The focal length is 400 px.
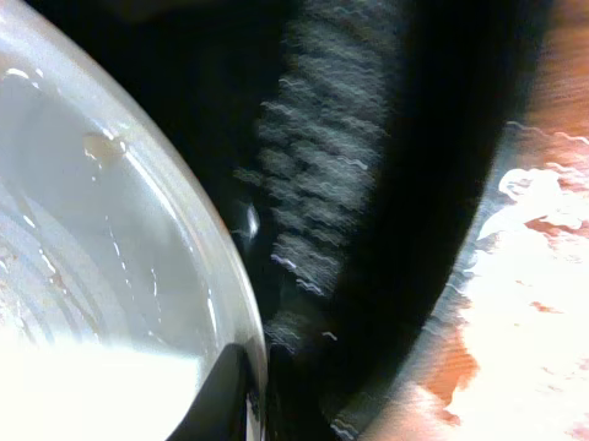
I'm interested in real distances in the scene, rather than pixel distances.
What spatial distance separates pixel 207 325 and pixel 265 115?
0.053 metres

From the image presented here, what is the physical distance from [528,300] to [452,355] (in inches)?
0.99

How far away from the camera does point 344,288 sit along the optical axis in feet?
0.336

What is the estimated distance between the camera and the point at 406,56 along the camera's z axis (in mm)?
81

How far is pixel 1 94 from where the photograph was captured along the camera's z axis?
7.6 cm

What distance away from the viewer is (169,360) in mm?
100

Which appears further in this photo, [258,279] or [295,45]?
[258,279]

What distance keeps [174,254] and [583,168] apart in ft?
0.314

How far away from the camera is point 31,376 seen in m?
0.099

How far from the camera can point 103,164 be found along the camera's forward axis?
0.272 feet

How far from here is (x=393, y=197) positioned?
0.307 ft

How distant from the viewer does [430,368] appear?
0.119 m

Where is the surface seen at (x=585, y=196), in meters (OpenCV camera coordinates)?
(0.068, -0.006, 0.100)

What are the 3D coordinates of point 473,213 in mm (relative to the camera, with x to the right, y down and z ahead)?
(42, -2, 98)

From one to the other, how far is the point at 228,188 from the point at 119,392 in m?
0.063

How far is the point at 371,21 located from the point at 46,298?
9.6 cm

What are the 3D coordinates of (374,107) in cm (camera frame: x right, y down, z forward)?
(1.6, -2.3, 8.4)

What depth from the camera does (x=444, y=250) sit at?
10.2 centimetres

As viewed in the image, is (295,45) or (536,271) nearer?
(295,45)

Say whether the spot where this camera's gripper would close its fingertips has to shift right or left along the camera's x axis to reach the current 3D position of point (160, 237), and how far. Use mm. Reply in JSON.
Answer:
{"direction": "left", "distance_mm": 21}

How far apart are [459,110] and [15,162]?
0.096 m

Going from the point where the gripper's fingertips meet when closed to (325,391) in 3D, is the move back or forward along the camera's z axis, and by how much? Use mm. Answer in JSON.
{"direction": "forward", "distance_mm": 23}

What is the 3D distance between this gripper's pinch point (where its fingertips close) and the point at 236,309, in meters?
0.014

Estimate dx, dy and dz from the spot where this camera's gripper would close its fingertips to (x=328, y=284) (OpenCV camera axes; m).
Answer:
(0.018, -0.018, 0.007)
